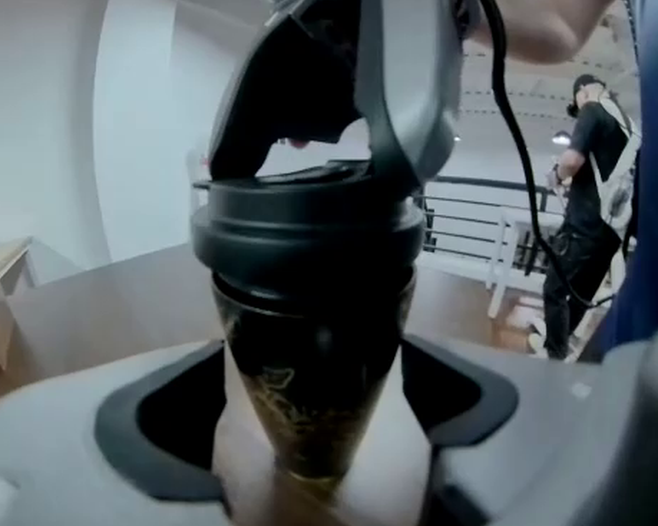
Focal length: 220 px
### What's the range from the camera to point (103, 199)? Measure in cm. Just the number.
88.1

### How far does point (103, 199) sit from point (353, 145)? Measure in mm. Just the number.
3398

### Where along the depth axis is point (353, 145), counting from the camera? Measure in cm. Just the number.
325.7

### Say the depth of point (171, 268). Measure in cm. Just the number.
44.0

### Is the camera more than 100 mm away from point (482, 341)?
Yes.

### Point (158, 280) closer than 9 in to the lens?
No.

